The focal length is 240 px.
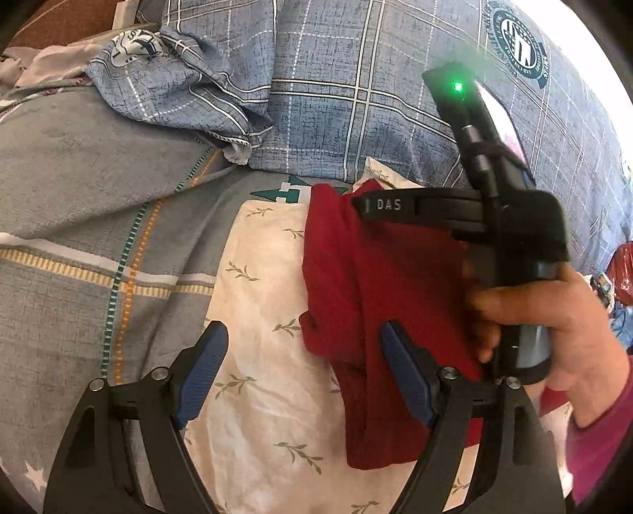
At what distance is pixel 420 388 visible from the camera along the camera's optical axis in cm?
6.8

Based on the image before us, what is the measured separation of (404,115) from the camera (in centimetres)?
22.7

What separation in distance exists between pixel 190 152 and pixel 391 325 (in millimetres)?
204

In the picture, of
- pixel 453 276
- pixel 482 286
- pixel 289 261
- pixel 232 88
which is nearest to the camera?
pixel 482 286

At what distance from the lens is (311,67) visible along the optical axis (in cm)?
20.9

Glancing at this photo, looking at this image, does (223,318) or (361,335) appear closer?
(361,335)

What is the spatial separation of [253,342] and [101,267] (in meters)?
0.101

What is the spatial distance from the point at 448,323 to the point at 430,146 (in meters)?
0.226

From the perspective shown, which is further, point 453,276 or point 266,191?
point 266,191

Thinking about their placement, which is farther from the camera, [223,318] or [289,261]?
[289,261]

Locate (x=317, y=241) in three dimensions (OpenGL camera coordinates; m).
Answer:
(0.009, 0.011, -0.164)

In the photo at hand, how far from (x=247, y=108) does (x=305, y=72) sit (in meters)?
0.078

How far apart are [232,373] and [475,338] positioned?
0.463 ft

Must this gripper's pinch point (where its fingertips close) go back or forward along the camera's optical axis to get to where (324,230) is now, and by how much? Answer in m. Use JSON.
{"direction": "forward", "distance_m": 0.040}

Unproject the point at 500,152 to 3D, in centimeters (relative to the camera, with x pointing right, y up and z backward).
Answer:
(8.6, 4.7, -7.4)

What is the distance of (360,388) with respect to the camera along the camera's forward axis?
0.373ft

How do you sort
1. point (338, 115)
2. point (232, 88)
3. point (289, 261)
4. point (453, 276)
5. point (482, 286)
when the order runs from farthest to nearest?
point (338, 115) > point (232, 88) > point (289, 261) > point (453, 276) > point (482, 286)

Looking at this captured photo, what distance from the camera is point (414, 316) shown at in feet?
0.394

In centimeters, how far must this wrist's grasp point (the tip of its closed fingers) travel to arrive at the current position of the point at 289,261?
5.5

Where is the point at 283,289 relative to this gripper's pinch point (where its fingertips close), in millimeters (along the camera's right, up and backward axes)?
(-14, 15, -27)

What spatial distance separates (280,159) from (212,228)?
13.3 cm

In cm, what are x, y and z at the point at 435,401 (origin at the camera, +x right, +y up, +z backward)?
(4.2, -4.6, -5.9)

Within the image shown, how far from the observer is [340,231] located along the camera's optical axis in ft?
0.560

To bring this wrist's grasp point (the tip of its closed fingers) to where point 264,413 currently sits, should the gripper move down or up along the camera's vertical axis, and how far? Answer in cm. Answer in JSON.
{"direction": "down", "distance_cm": 4.5}

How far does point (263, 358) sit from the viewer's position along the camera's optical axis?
0.420 feet

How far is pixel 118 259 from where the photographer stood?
0.375 feet

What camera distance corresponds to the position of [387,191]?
4.84 inches
